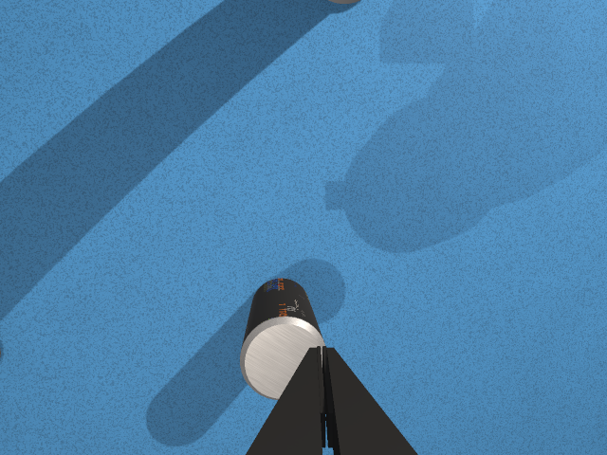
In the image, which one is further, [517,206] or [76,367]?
[517,206]

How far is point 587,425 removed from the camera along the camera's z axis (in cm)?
39.2

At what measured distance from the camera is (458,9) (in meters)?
0.33

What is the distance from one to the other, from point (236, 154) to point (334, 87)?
0.434ft

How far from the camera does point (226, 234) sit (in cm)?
32.3

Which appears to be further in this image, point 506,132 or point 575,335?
point 575,335

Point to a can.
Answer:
[277, 336]

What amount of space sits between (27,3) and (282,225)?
33.4 centimetres

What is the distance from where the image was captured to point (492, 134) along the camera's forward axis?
34.5 centimetres

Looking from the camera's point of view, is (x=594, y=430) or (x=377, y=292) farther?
(x=594, y=430)

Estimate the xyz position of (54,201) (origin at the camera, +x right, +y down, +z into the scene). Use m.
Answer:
(-0.261, -0.027, 0.303)

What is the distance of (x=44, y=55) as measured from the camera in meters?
0.29

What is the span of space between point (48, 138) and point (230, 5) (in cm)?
23.5

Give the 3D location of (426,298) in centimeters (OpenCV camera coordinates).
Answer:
(15.0, 8.6, 35.3)

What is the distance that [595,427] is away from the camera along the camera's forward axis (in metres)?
0.39

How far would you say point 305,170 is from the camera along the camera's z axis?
1.070 ft

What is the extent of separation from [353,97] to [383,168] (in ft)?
0.28

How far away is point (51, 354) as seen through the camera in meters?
0.32
